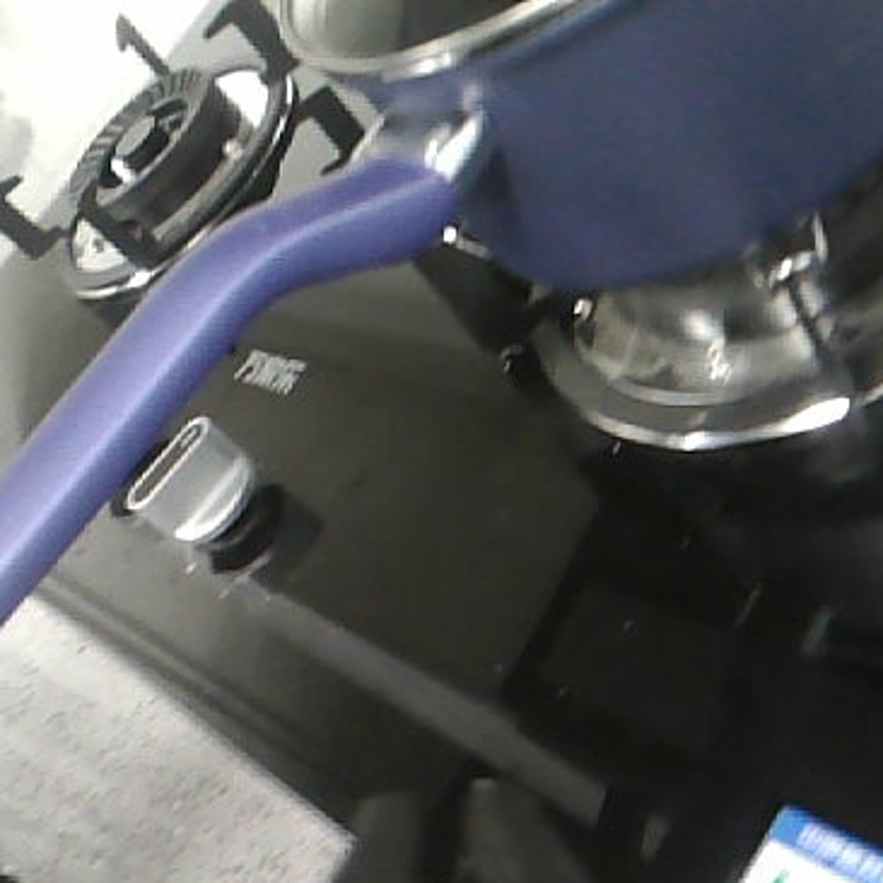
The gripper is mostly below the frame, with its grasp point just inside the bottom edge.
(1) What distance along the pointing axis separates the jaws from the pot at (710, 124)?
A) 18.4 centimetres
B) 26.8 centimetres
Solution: A
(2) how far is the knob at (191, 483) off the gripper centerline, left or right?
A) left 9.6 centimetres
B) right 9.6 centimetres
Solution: A
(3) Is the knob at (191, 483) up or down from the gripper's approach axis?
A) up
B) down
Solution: B
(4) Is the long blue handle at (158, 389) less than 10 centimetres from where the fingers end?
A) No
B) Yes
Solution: A
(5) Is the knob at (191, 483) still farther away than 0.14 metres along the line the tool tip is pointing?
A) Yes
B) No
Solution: A
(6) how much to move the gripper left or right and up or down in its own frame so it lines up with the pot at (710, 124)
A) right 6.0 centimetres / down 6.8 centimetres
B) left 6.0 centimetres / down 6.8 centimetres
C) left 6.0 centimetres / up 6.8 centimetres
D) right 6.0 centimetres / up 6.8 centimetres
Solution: D
